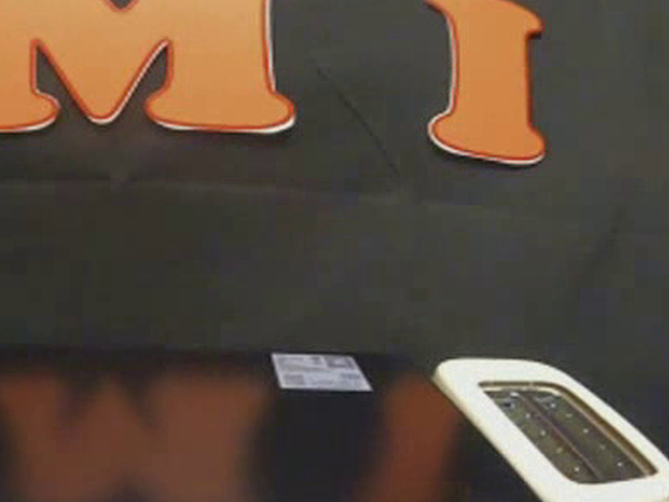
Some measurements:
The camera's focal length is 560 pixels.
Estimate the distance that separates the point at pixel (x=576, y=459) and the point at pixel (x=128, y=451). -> About 12.7 inches.
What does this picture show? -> Orange cut-out letters stand out against a dark backdrop, above a glossy black surface with a small printed label and a white-framed object at the right.
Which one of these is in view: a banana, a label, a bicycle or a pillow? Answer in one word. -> Label
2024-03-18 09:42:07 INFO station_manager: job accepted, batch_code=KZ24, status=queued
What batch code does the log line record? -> Batch code KZ24
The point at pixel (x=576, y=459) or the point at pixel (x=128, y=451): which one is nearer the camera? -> The point at pixel (x=128, y=451) is nearer the lens.
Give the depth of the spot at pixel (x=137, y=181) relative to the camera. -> Looks like 24.6 inches.
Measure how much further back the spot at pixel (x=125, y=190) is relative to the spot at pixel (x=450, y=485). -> The spot at pixel (x=125, y=190) is 15.4 inches farther back.
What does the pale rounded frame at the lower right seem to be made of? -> It seems to be made of smooth white plastic.
